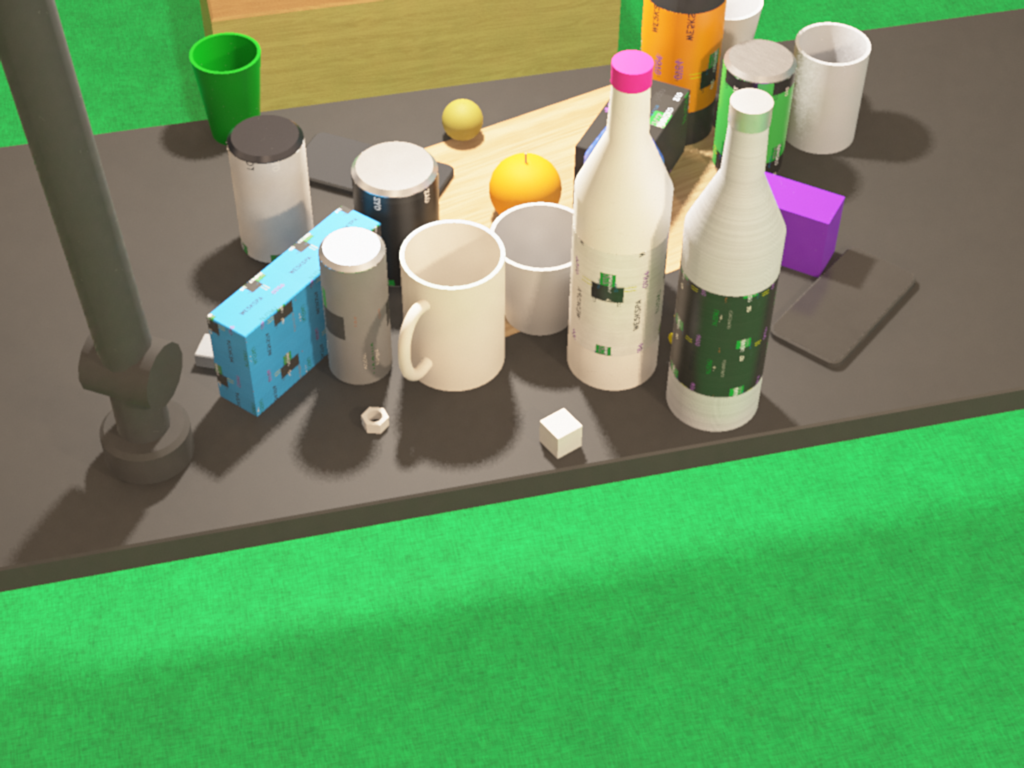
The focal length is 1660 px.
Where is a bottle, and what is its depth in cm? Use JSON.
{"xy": [728, 280], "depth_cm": 123.6}
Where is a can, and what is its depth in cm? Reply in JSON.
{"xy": [396, 195], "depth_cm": 139.3}
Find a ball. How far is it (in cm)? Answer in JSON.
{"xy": [462, 119], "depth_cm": 159.0}
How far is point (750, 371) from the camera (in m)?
1.314
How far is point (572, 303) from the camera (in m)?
1.351
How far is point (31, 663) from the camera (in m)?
2.303
